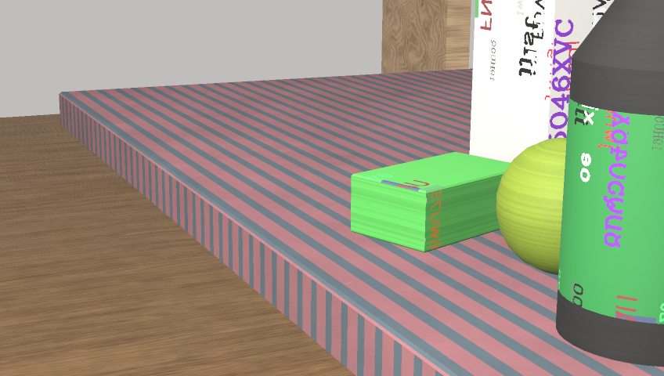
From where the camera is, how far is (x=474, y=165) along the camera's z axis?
529mm

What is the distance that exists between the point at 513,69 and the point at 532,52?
0.02m

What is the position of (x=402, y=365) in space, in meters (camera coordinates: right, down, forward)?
(0.025, 0.063, 0.387)

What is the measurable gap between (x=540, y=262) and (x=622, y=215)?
0.288 ft

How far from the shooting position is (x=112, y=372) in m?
2.04

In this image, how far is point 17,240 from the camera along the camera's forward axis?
2.86m

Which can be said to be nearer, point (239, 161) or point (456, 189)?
point (456, 189)

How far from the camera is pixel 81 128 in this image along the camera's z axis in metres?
0.85

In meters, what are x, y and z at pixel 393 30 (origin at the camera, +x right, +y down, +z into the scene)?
(0.172, -0.441, 3.069)

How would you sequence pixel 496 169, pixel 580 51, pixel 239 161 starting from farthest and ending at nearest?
1. pixel 239 161
2. pixel 496 169
3. pixel 580 51

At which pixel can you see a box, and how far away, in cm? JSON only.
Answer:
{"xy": [427, 200], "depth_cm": 48.0}

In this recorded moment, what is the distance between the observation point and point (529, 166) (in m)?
0.44

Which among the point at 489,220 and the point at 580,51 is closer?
the point at 580,51

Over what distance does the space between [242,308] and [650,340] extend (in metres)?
2.05

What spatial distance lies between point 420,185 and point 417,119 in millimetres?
323

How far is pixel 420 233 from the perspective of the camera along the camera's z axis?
0.48 m

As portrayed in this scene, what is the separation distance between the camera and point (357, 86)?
96.2cm

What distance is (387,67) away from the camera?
312.0 cm
